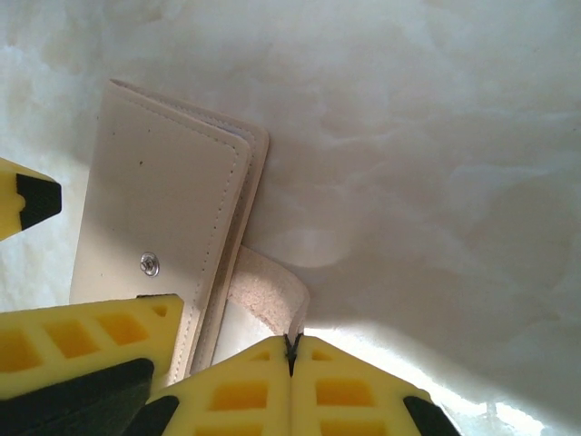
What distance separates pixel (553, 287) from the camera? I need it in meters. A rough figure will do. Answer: 0.08 meters.
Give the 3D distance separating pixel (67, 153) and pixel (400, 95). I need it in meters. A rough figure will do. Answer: 0.16 meters.
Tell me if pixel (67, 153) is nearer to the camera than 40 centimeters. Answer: Yes.
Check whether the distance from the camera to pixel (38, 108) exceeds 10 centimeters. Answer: Yes.
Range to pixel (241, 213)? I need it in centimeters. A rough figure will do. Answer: 12 centimeters.
